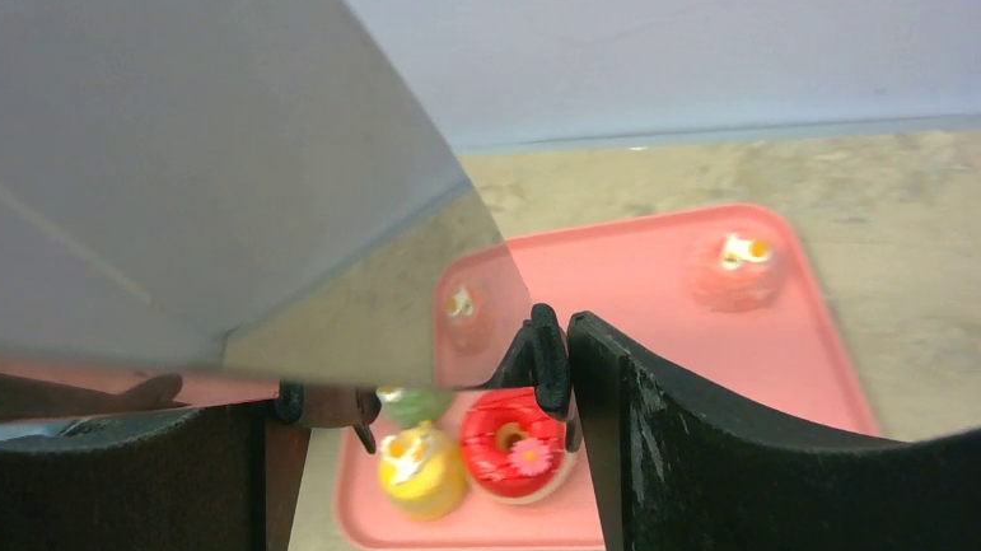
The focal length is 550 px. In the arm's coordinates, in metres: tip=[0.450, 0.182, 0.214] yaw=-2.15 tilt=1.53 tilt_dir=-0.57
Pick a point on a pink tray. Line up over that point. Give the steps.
Pink tray: pixel (601, 269)
Where the gripper would land: (562, 505)
Offset right in the picture: about 0.047 m
Offset up in the picture: about 0.157 m
Picture right, in the arm's axes = (cos(yaw), sin(yaw)) = (cos(-2.15), sin(-2.15)) = (-0.547, -0.837)
Picture up, in the arm's axes = (-sin(yaw), cos(yaw)) = (0.837, -0.547)
Move = offset right * picture right + offset up * picture up = 0.047 * (-0.547, -0.837) + 0.157 * (0.837, -0.547) = (0.106, -0.125) m
Goal = tip + move = (0.450, 0.182) + (0.106, -0.125) = (0.556, 0.057) m
Distance to move = sqrt(0.106^2 + (-0.125)^2) = 0.164 m
Already lined up (within 0.02 m)? 0.164 >= 0.02, so no
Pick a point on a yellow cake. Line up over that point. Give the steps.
Yellow cake: pixel (420, 467)
Where the gripper would land: (562, 505)
Offset right in the picture: about -0.074 m
Offset up in the picture: about 0.018 m
Picture right, in the arm's axes = (cos(yaw), sin(yaw)) = (cos(-2.15), sin(-2.15)) = (-0.547, -0.837)
Picture up, in the arm's axes = (-sin(yaw), cos(yaw)) = (0.837, -0.547)
Move = offset right * picture right + offset up * picture up = -0.074 * (-0.547, -0.837) + 0.018 * (0.837, -0.547) = (0.056, 0.052) m
Goal = tip + move = (0.450, 0.182) + (0.056, 0.052) = (0.506, 0.234) m
Distance to move = sqrt(0.056^2 + 0.052^2) = 0.076 m
Already lined up (within 0.02 m)? 0.076 >= 0.02, so no
